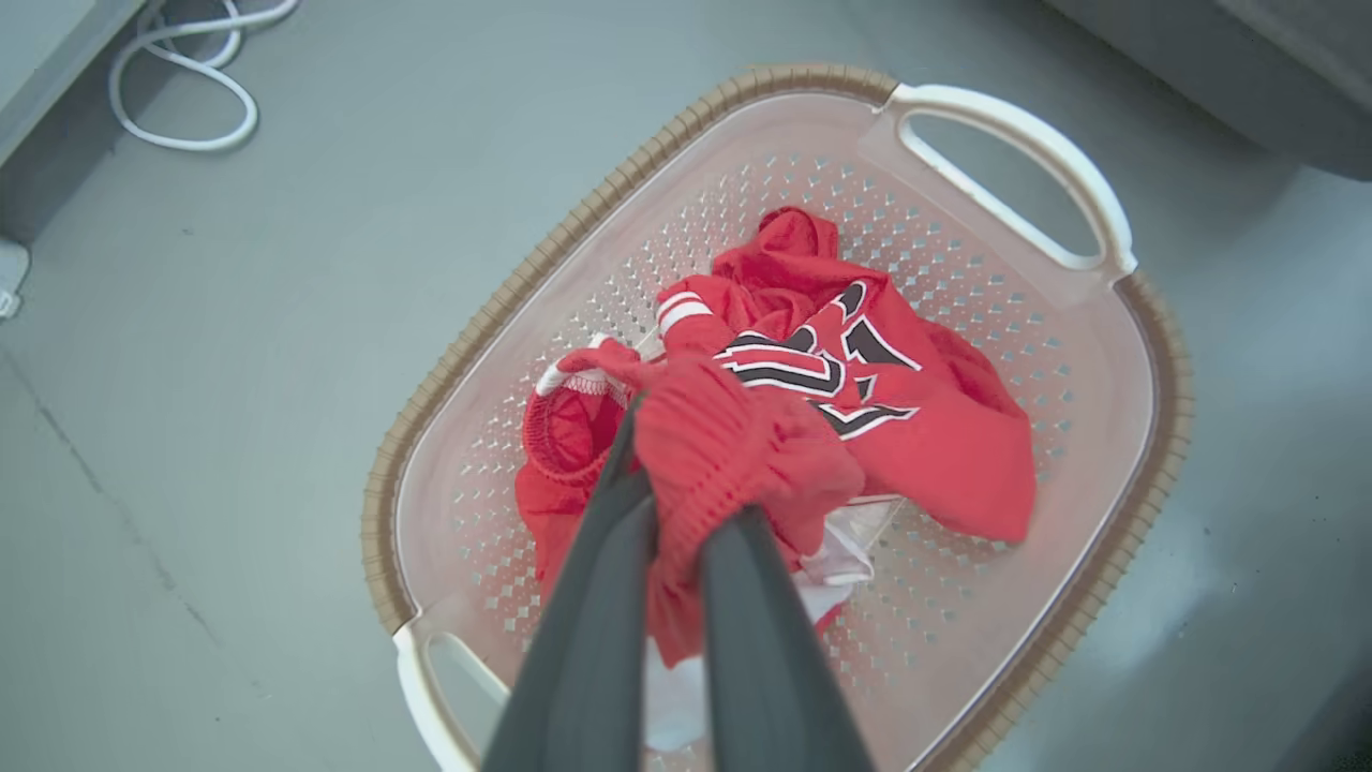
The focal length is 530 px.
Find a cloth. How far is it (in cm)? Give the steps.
Position in the image: (802, 320)
Edge pixels: (713, 267), (1035, 485)
Span in the image = sqrt((1035 - 713)**2 + (485 - 267)**2) = 389 px
Physical span ~ 19.4 cm
Depth = focal length * physical span / span in the image = 530 * 19.4 / 389 = 26.4 cm
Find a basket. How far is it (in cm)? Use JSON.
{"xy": [950, 639], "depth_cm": 20.6}
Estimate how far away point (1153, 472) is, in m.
0.183
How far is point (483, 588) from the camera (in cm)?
22.1
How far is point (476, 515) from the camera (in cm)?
23.9
